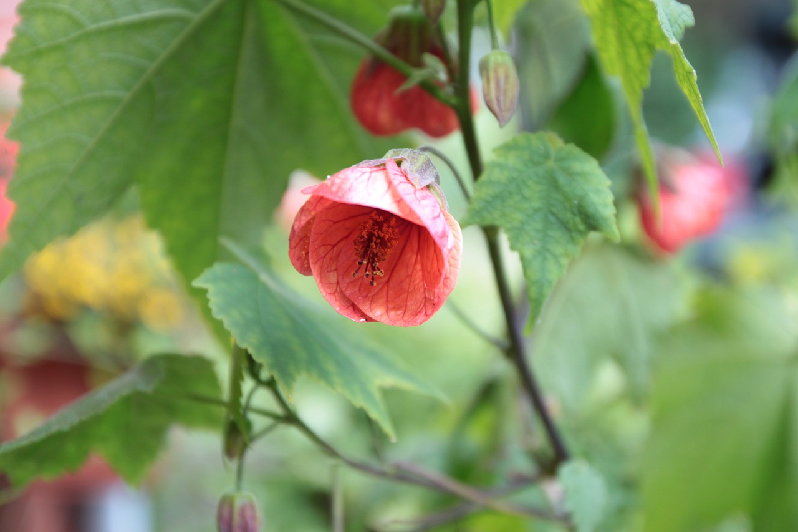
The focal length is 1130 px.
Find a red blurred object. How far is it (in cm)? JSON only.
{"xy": [389, 80], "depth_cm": 39.7}
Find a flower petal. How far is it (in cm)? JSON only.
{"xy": [389, 197], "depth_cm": 30.4}
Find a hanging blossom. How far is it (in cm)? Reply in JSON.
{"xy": [379, 239], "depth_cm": 34.2}
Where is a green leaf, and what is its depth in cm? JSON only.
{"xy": [302, 337], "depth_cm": 36.7}
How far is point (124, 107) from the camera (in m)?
0.41
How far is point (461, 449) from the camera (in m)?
0.58
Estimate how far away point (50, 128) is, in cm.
38.7
